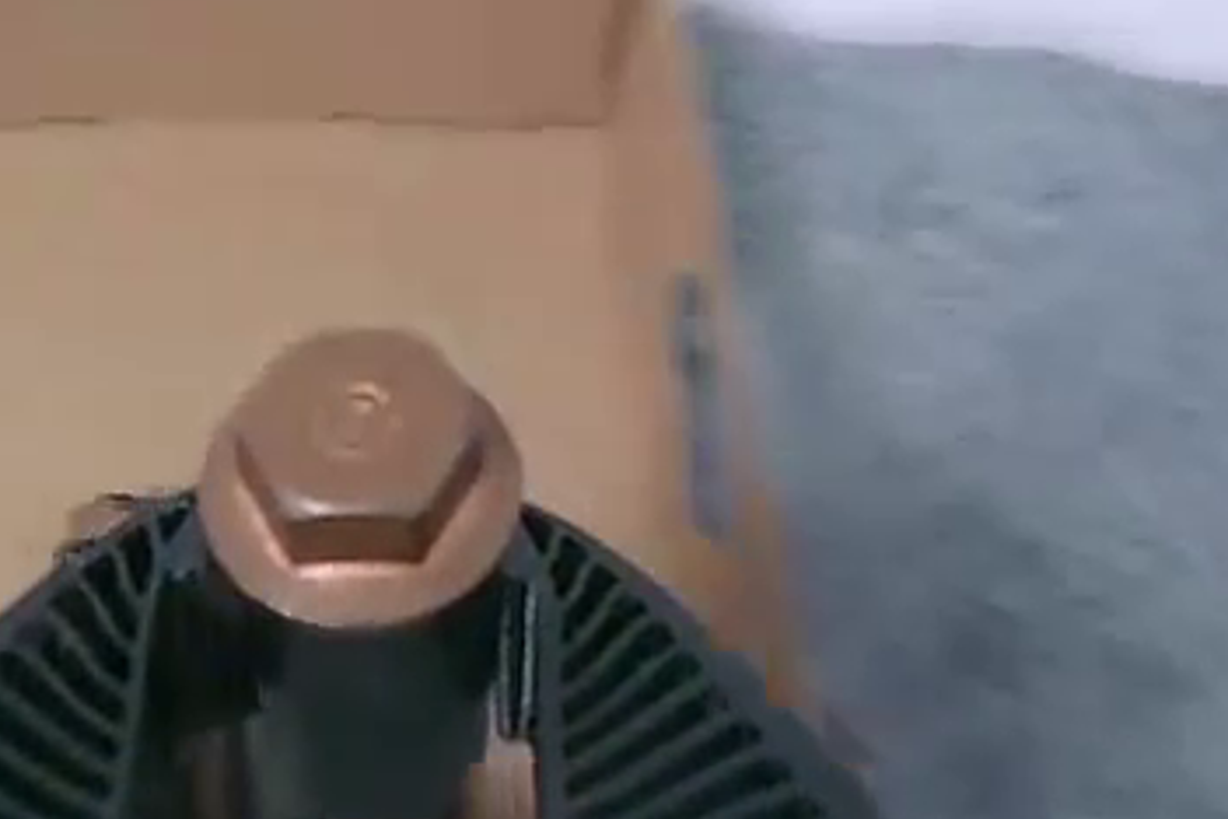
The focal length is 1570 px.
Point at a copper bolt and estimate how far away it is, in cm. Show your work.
Pixel: (365, 477)
Opposite edges: (256, 385), (463, 593)
Span in the image = √((463 - 256)² + (593 - 385)²) = 293 px
True span ≈ 2.1 cm
Distance = focal length · true span / span in the image = 1570 · 2.1 / 293 = 11.3 cm
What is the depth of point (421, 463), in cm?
11.0
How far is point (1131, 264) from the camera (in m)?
0.357
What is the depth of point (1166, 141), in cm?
38.0
